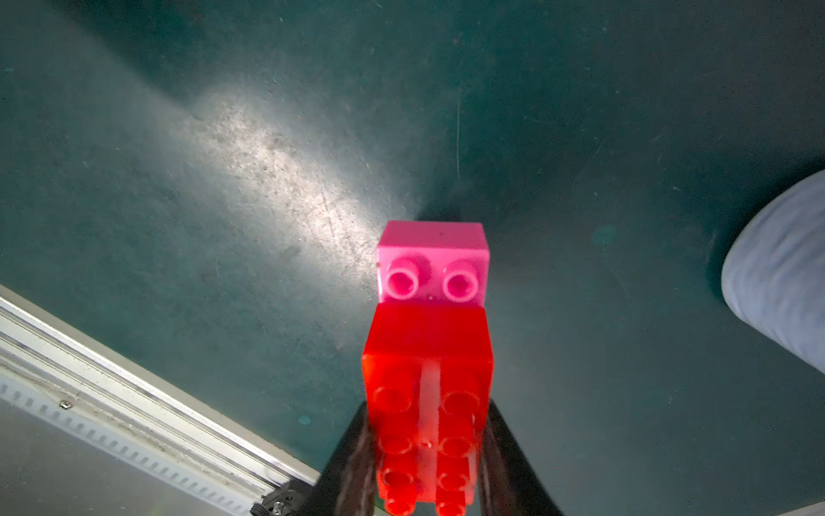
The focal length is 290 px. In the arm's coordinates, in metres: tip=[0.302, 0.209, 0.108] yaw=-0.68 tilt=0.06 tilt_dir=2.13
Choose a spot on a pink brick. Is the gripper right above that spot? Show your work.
Pink brick: at (431, 256)
Going straight down, the gripper lands at: (417, 419)
Offset right in the image ≈ 0.003 m
Offset up in the image ≈ 0.050 m
Image right, in the arm's axes = (cos(yaw), sin(yaw)) = (cos(-0.68), sin(-0.68)) = (0.778, -0.629)
Image up, in the arm's axes = (-sin(yaw), cos(yaw)) = (0.629, 0.778)
Move = offset right · image right + offset up · image up = 0.003 · (0.778, -0.629) + 0.050 · (0.629, 0.778) = (0.034, 0.037) m
Target = tip + move = (0.302, 0.209) + (0.034, 0.037) = (0.336, 0.246) m
Distance to move = √(0.034² + 0.037²) = 0.050 m
Lined up (within 0.02 m)? 0.050 ≥ 0.02, so no
